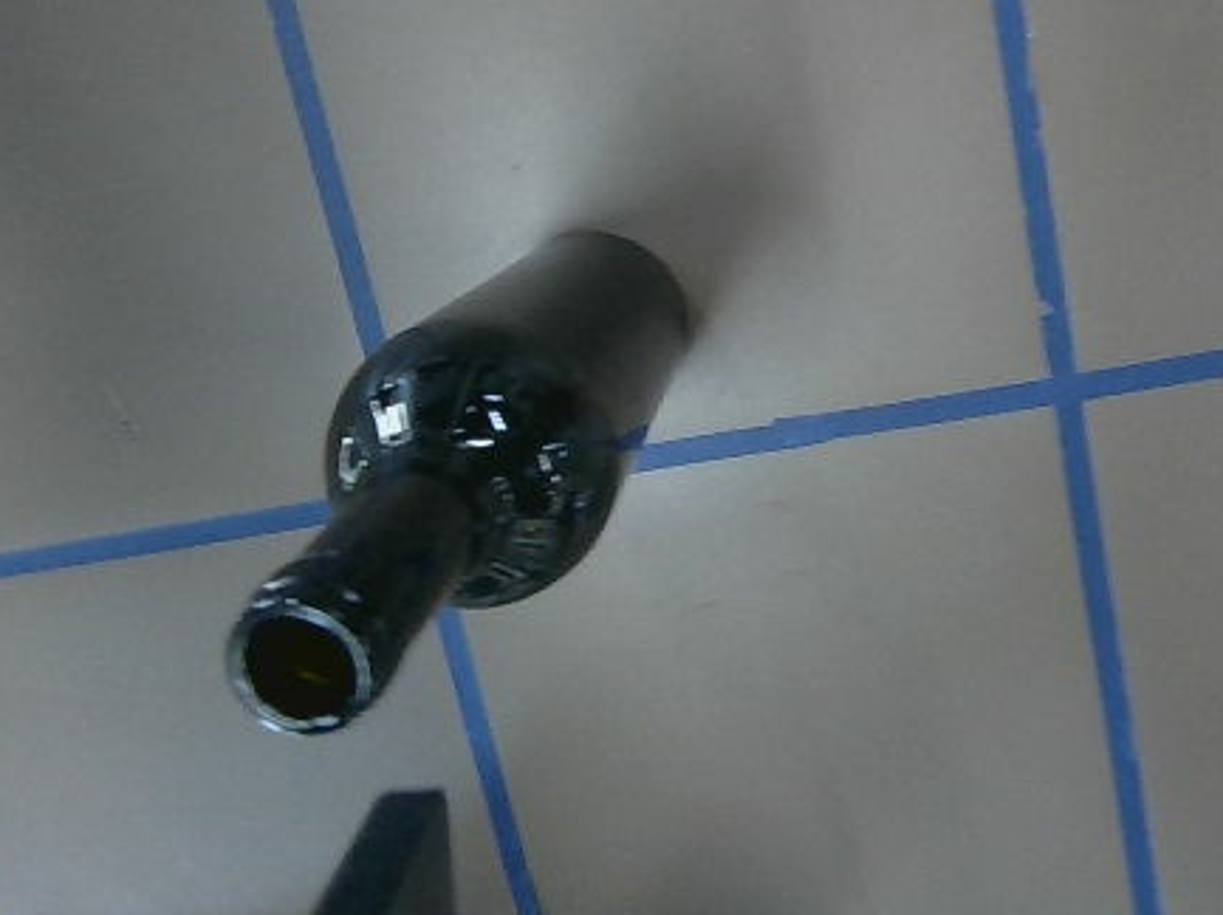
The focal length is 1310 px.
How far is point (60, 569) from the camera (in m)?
0.508
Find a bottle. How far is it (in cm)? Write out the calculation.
Location: (490, 427)
Edge pixels: (368, 358), (529, 593)
Apparent size = √((529 − 368)² + (593 − 358)²) = 285 px
Real size ≈ 6.8 cm
Distance = focal length × real size ÷ apparent size = 1310 × 6.8 ÷ 285 = 31.3 cm
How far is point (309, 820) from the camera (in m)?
0.526
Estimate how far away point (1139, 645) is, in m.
0.475
